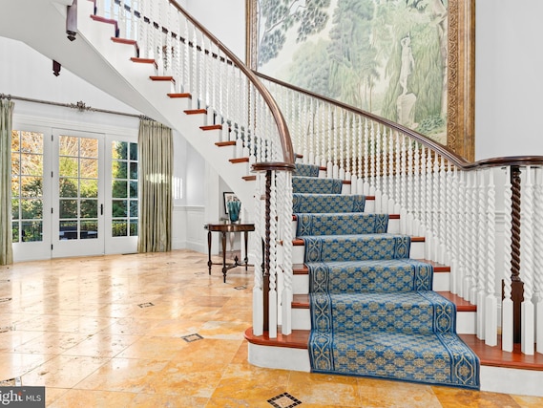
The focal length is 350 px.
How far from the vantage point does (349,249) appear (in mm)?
2799

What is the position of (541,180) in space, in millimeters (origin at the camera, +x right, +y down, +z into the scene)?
(1529, -135, 1945)

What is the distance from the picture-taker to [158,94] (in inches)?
159

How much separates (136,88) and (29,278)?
2839mm

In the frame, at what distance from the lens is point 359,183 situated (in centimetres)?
384

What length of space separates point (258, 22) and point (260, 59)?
0.64 m

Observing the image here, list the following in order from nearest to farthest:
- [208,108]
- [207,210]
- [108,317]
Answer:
[108,317] → [208,108] → [207,210]

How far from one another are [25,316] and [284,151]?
2.65 m

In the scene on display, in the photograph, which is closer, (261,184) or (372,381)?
(372,381)

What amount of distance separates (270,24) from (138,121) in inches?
126

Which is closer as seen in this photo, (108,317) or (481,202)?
(481,202)

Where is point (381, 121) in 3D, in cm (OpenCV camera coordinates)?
(108, -81, 344)

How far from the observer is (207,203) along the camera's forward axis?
6.69m

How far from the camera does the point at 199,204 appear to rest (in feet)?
23.9

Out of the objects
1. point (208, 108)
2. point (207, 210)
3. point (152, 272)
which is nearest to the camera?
point (208, 108)

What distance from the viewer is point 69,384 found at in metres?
1.96

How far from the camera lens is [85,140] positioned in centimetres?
661

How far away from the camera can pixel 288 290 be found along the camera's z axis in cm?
224

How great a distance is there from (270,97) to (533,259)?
237 centimetres

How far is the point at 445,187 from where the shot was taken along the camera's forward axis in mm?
2892

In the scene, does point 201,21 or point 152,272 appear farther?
point 201,21

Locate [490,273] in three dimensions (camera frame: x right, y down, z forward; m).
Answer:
(1.36, 0.43, 2.14)

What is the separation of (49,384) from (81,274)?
3.26 meters
